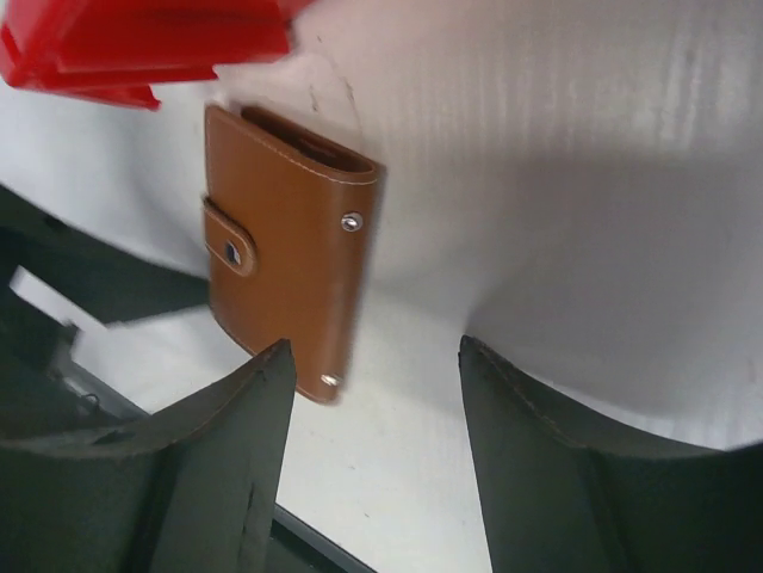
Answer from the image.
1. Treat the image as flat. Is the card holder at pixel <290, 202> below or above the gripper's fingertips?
above
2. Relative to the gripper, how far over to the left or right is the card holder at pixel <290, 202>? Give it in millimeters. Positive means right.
-32
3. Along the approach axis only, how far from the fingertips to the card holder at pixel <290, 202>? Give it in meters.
0.047
